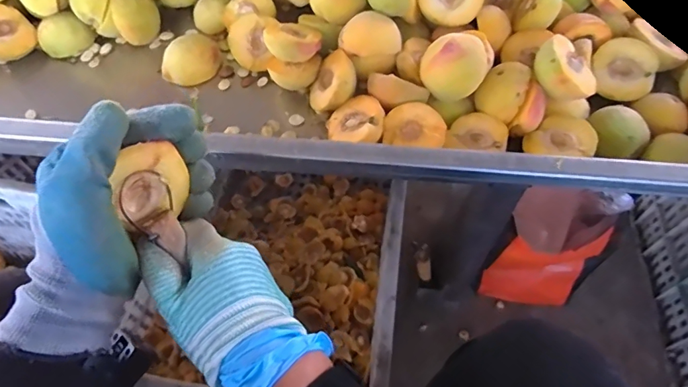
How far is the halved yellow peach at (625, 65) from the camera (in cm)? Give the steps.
Endpoints: (592, 65), (659, 65)
Physical size ≈ 6.8 cm
Size in pixels = 659 − 592 = 67 px
Focal length ≈ 470 px
Depth = focal length × physical size / size in pixels = 470 × 6.8 / 67 = 47.7 cm
